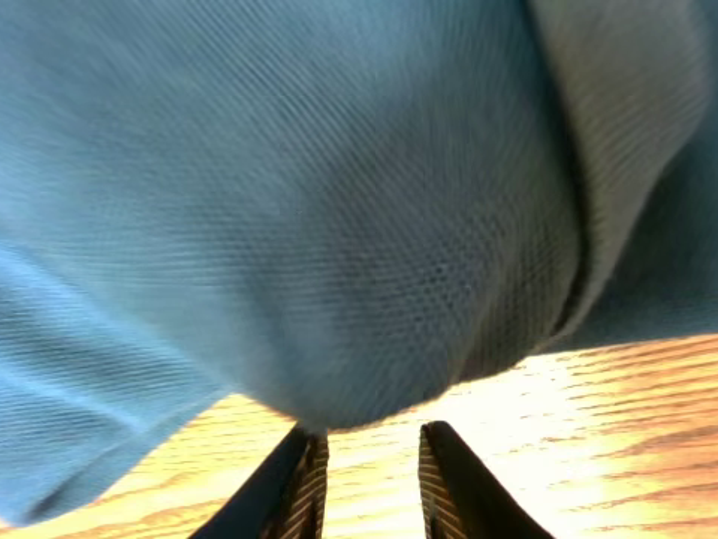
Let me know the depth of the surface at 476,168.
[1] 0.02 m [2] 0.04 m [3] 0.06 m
3
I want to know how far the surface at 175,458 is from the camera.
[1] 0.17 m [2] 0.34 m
1
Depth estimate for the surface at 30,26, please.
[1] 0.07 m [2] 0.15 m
1
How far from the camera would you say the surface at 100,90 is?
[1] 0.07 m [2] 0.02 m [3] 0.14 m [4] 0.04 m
1
